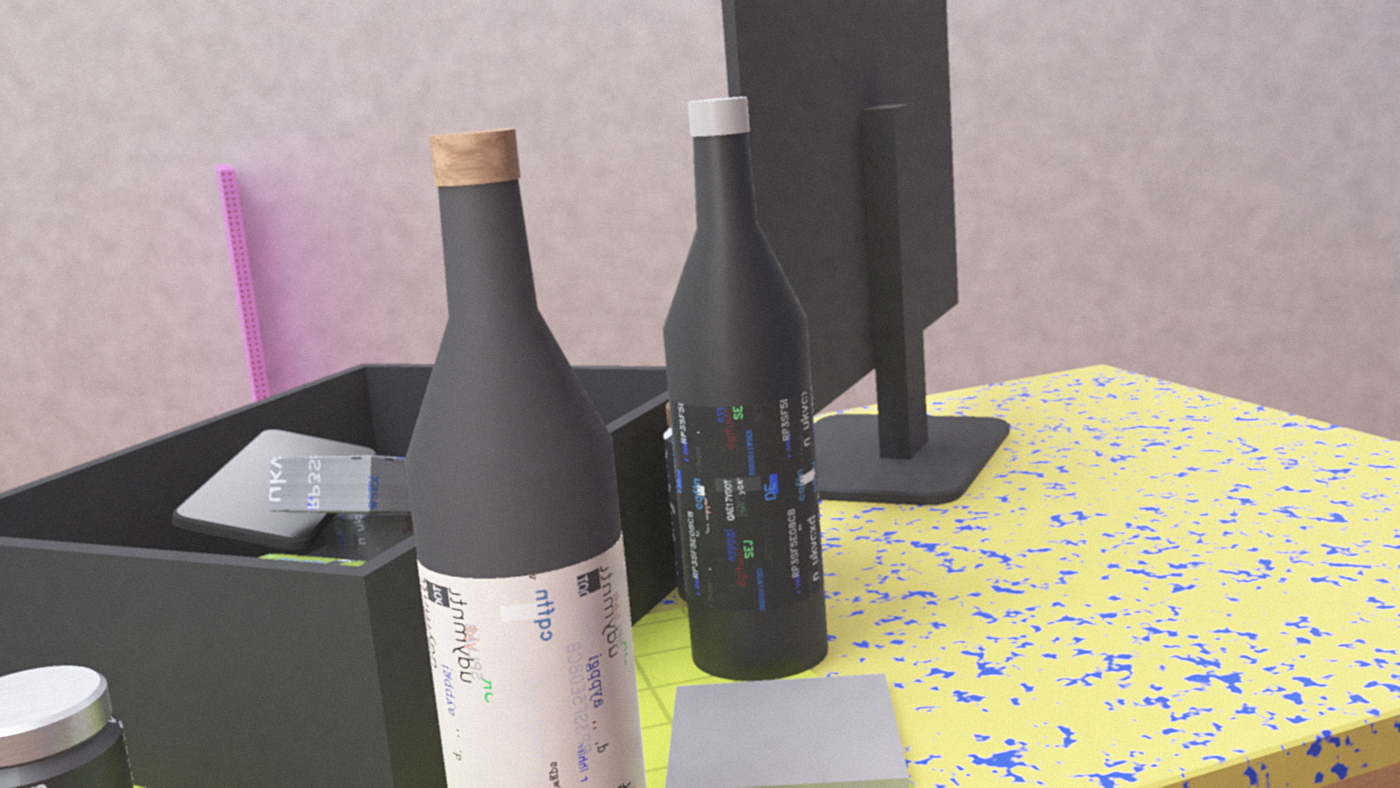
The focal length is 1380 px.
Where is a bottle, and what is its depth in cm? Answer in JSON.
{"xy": [742, 427], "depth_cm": 69.9}
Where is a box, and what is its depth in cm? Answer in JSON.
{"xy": [339, 485], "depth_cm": 73.7}
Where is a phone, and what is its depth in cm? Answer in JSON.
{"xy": [248, 495], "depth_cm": 80.1}
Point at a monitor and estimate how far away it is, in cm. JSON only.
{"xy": [862, 225], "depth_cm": 104.1}
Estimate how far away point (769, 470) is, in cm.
70.6
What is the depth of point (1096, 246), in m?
3.653
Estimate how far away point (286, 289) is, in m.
3.933
